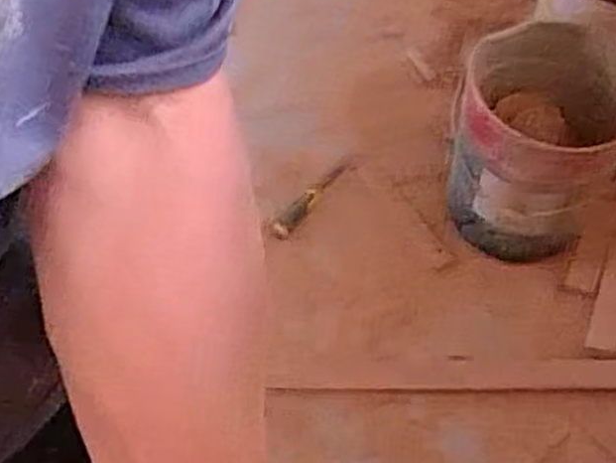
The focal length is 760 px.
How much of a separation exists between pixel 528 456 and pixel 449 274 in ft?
1.248

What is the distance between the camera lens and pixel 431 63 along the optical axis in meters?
1.831

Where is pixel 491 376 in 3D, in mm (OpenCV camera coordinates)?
(356, 279, 1426)

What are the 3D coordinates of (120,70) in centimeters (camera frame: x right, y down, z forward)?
(-6.8, -5.9, 28.7)

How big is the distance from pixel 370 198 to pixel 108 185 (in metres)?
1.341

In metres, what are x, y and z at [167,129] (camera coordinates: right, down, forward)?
(-0.055, -0.040, 0.305)

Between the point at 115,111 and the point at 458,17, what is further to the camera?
the point at 458,17

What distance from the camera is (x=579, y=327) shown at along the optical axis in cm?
145.8

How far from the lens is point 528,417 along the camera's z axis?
1358mm

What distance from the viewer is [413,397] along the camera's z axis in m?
1.397

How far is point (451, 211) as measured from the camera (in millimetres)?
1494

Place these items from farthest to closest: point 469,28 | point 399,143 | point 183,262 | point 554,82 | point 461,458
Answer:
1. point 469,28
2. point 399,143
3. point 554,82
4. point 461,458
5. point 183,262

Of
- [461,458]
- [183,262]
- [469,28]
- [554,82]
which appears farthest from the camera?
[469,28]

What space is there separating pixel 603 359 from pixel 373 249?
0.511m

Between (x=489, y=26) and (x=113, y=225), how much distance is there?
1.769 meters

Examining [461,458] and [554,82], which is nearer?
[461,458]

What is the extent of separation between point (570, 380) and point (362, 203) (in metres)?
0.564

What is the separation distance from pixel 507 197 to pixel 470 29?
71.0 cm

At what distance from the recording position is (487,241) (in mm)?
1472

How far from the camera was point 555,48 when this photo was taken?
147.4 centimetres

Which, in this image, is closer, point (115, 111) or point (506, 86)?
point (115, 111)

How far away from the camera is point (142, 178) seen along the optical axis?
0.300 m

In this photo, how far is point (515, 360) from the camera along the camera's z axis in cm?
143.7
